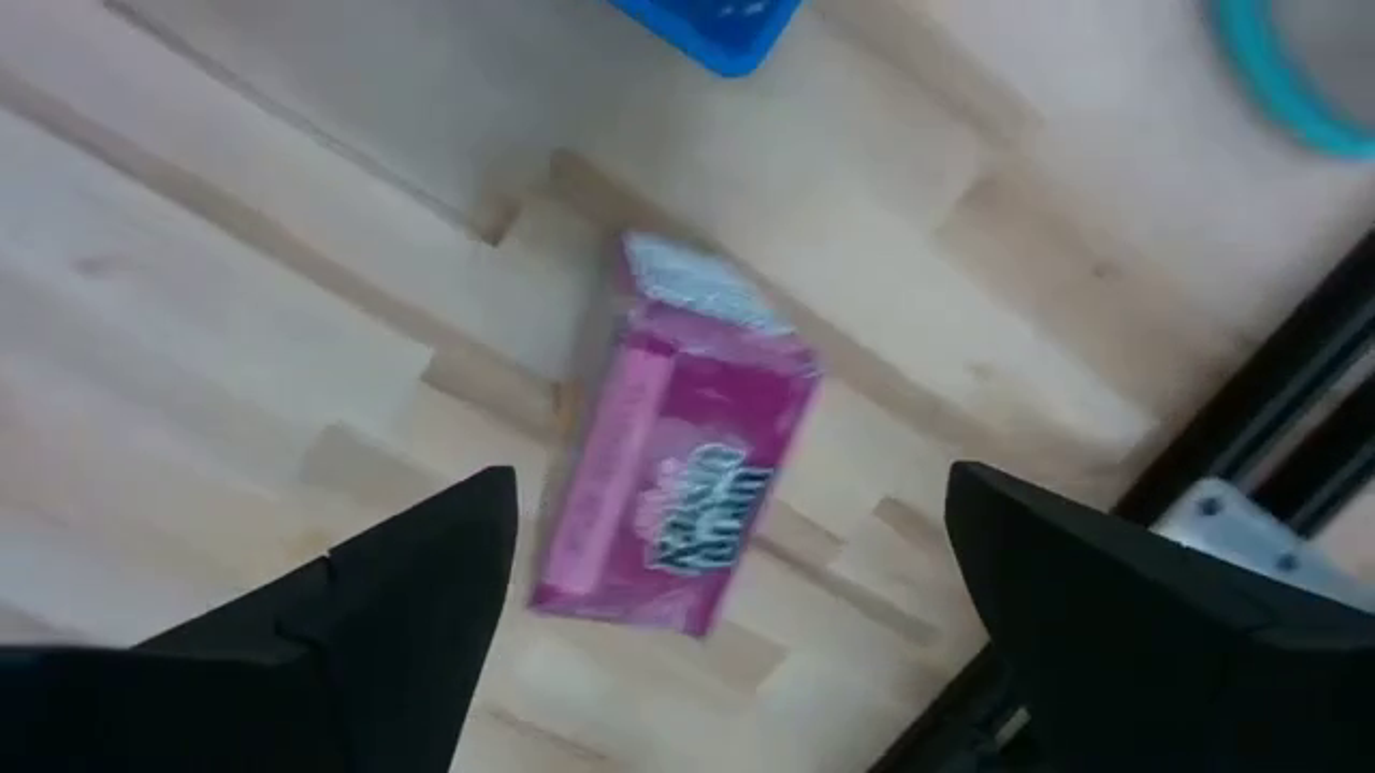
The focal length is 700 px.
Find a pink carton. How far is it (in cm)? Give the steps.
Position in the image: (714, 374)
Edges: (587, 421), (780, 465)
Span in the image = sqrt((780 - 587)^2 + (465 - 421)^2) = 198 px
Actual span: about 4.0 cm
Depth = focal length * actual span / span in the image = 700 * 4.0 / 198 = 14.1 cm
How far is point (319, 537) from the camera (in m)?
0.27
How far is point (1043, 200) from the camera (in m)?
0.26
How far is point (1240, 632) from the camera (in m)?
0.06
